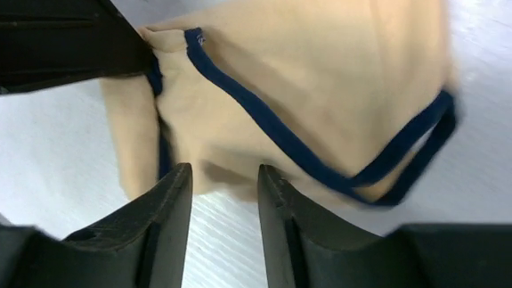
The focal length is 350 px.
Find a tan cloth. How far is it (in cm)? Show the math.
Pixel: (340, 46)
Endpoints: (117, 153), (448, 40)
Span in the image = √((448 - 117)² + (153 - 40)²) = 350 px
True span ≈ 15.9 cm
Distance = focal length × true span / span in the image = 350 × 15.9 / 350 = 15.9 cm
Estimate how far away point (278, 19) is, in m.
0.159
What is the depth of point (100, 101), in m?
0.212
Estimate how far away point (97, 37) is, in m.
0.146
